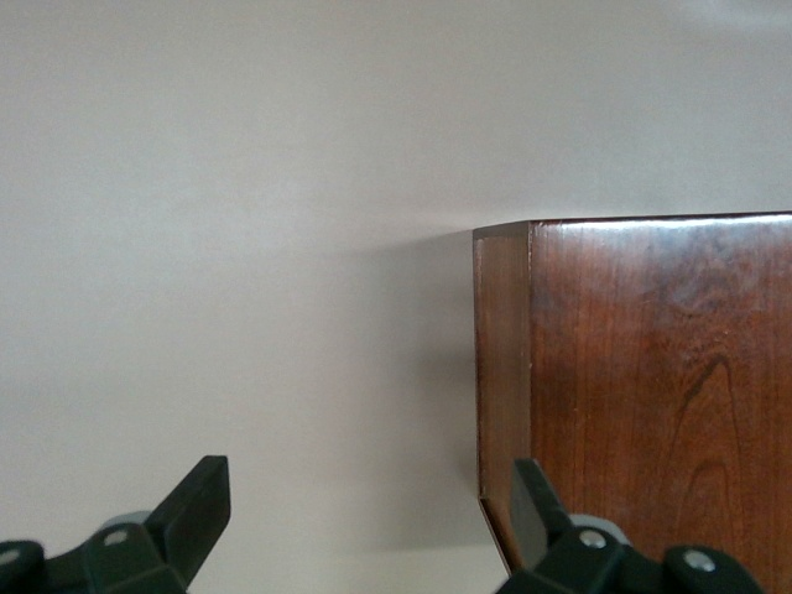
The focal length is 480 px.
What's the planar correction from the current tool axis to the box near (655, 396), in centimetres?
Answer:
21.8 centimetres to the right; 3.4 centimetres down.
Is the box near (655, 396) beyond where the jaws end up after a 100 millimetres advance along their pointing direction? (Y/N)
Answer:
Y.
